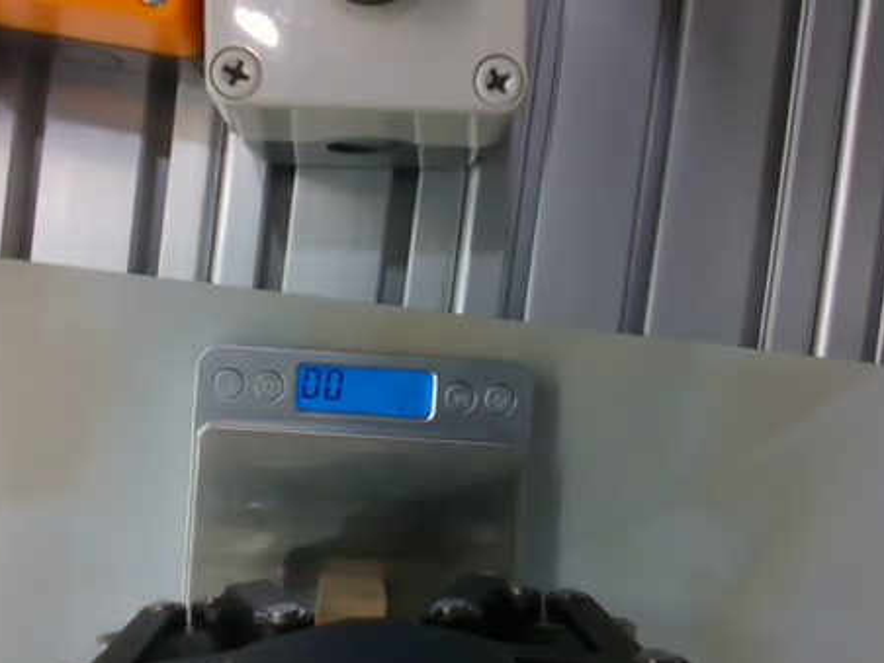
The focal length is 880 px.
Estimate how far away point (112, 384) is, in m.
0.28
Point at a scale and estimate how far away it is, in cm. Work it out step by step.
Pixel: (362, 448)
Opposite edges: (192, 473), (518, 493)
Size in pixels = √((518 − 192)² + (493 − 473)²) = 327 px
Physical size ≈ 9.9 cm
Distance = focal length × physical size ÷ size in pixels = 880 × 9.9 ÷ 327 = 26.6 cm
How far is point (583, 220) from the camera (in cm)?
28.3
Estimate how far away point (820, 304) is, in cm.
28.7
